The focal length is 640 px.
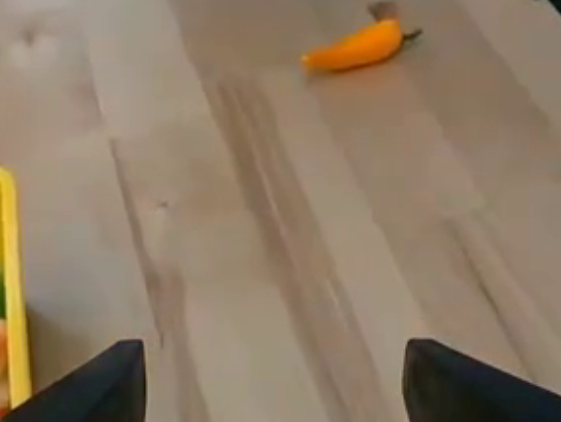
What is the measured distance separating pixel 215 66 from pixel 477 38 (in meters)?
0.128

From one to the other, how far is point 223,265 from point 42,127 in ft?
0.353

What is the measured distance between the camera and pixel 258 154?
0.900 ft

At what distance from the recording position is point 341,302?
9.24 inches

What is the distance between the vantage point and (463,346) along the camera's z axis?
0.747ft

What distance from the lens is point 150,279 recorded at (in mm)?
235

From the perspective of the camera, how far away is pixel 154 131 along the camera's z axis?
279 mm

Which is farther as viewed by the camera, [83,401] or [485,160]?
[485,160]

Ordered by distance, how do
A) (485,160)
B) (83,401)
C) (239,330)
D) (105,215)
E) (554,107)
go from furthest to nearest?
(554,107) > (485,160) > (105,215) > (239,330) > (83,401)

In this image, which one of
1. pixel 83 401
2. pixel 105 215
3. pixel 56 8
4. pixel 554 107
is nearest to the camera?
pixel 83 401

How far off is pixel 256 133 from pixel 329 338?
100 millimetres

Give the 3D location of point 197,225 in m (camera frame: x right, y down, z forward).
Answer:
(-0.033, 0.006, 0.251)

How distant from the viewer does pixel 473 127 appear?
29.1 centimetres

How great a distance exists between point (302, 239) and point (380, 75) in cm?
10.0

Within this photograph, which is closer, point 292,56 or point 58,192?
point 58,192

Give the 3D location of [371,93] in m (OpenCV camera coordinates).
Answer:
(0.040, -0.052, 0.300)

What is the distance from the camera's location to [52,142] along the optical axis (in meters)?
0.272

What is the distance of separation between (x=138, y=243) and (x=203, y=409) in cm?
7.1

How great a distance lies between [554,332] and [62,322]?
0.176m

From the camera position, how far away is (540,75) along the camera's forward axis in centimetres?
31.3

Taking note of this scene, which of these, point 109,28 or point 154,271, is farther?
point 109,28

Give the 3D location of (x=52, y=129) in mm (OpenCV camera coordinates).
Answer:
(-101, -36, 276)

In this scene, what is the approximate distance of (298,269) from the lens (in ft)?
0.793
